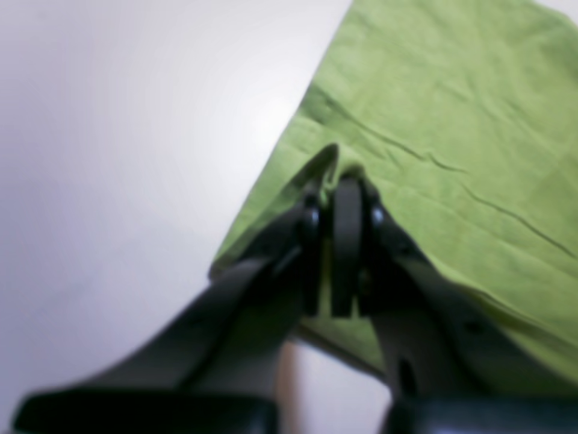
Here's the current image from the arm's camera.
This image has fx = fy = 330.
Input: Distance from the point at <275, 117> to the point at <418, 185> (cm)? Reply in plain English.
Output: I get 9.8 cm.
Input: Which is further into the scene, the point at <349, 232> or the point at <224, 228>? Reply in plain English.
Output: The point at <224, 228> is farther.
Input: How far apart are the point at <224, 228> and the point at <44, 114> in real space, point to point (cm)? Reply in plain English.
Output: Best guess: 9.5 cm.
